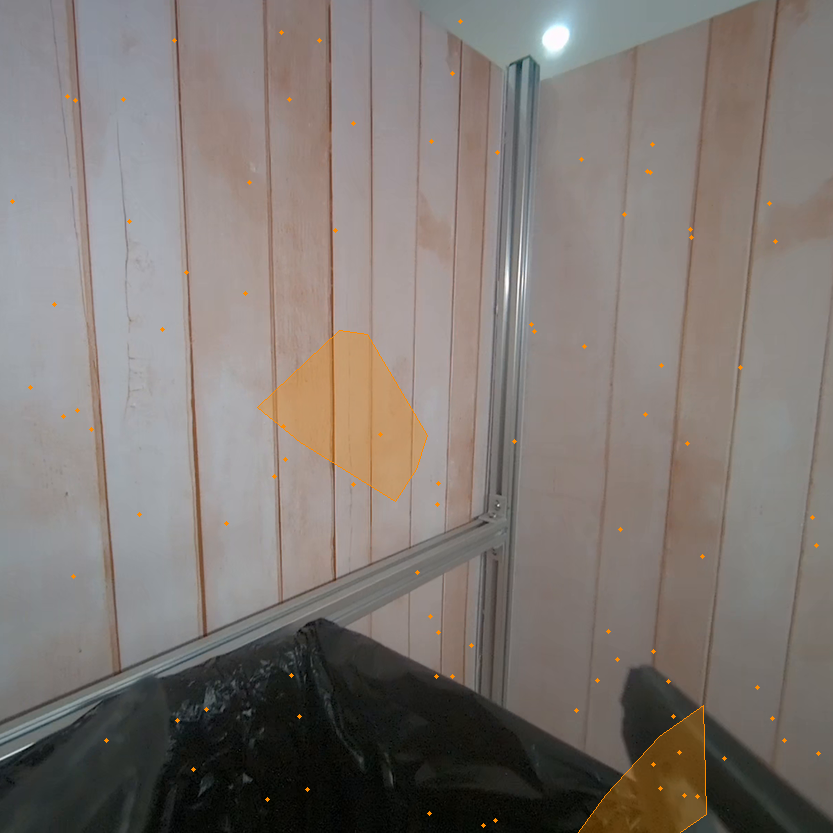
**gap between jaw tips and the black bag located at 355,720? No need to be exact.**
0.27 m.

